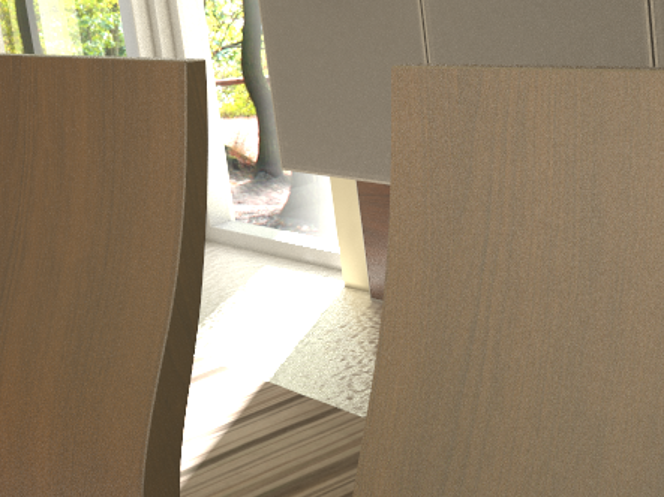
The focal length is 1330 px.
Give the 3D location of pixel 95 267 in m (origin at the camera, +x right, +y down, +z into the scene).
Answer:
(-0.19, 0.01, 1.07)

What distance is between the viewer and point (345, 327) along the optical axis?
11.8 feet

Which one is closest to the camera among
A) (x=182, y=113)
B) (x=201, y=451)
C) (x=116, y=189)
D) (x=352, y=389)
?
(x=182, y=113)

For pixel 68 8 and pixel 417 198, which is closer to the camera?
pixel 417 198

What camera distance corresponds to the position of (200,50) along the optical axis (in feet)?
14.8

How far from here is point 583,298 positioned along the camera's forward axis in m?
0.68

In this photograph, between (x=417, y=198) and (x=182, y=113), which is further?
(x=182, y=113)

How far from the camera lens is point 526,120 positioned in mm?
703

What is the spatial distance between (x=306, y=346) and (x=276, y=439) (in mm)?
608

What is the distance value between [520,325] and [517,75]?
13 centimetres

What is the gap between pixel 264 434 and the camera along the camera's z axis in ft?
9.63

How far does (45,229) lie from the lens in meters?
1.15

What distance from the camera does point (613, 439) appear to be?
0.66 meters

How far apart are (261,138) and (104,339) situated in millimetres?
3332

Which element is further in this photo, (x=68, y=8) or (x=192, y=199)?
(x=68, y=8)

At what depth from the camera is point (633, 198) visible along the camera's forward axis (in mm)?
655

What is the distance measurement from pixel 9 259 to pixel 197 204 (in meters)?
0.29

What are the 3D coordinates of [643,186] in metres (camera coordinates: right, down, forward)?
(0.15, -0.03, 0.65)

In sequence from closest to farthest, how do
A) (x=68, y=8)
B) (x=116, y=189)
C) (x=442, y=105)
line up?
(x=442, y=105)
(x=116, y=189)
(x=68, y=8)

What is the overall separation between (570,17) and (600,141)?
1.88 m

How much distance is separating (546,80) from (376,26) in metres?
2.29

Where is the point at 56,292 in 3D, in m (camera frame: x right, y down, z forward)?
(-0.23, 0.04, 1.12)

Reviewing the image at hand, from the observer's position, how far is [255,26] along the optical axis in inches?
166
